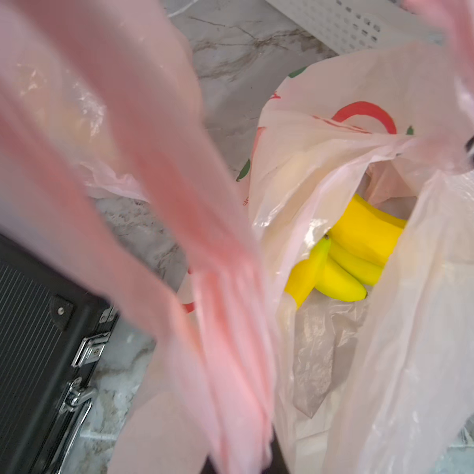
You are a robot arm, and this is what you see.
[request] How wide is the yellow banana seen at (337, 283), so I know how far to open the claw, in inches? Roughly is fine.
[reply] 1 inch.
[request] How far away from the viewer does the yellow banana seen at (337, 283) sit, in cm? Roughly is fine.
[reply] 23 centimeters.
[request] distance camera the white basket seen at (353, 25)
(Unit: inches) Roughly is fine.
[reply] 10 inches.
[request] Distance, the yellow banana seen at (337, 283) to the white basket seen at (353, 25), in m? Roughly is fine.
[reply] 0.23 meters.
